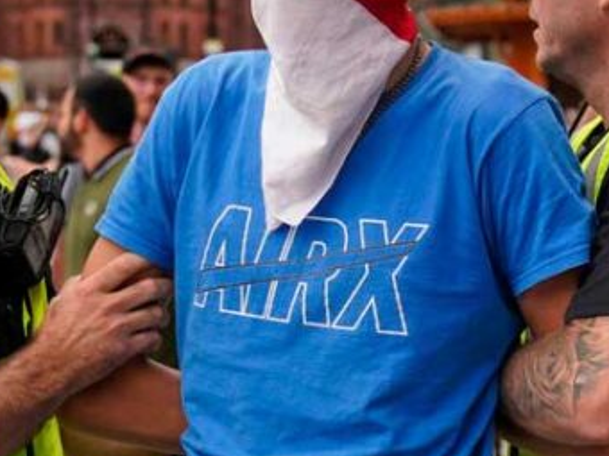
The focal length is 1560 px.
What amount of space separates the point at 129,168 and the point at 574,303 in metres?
0.70

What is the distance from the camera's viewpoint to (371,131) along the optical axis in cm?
217

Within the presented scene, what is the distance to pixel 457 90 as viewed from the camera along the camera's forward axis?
2.17m

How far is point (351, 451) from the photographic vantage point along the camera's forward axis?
206 centimetres

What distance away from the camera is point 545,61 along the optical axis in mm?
2541

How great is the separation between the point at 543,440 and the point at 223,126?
2.11ft

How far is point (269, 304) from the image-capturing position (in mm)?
2143

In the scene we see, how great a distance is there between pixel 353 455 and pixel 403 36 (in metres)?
0.58

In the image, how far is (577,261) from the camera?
6.92 feet

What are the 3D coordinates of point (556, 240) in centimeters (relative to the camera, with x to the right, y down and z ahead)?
(34, 2, 211)

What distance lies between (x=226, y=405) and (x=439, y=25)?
14085mm

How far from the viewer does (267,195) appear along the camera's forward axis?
214 centimetres

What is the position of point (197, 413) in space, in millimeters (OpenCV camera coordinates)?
(-150, 264, 2235)

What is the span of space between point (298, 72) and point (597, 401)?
1.97 ft

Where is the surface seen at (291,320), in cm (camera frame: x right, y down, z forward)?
(-2, 13, 212)

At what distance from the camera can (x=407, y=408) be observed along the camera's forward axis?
6.81 feet

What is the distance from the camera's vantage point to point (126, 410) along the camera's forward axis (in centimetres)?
243

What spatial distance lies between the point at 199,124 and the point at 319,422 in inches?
19.2
